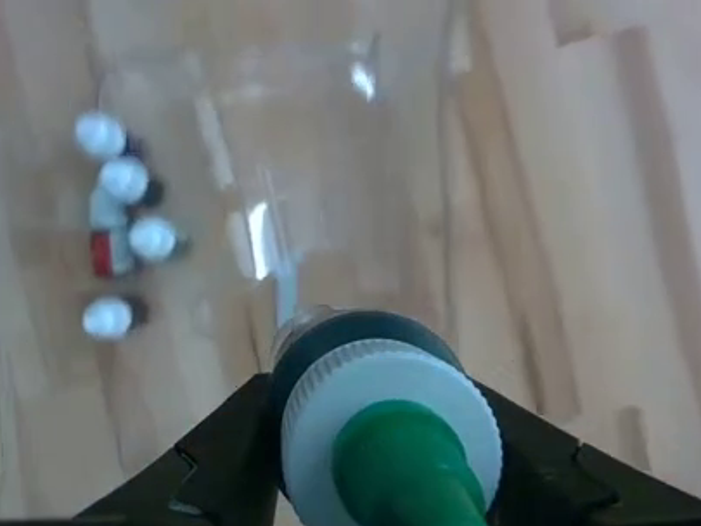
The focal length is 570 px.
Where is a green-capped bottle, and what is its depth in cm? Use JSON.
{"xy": [390, 468], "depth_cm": 6.7}
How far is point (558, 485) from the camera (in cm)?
6.7
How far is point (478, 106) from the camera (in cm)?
27.9
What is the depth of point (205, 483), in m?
0.065
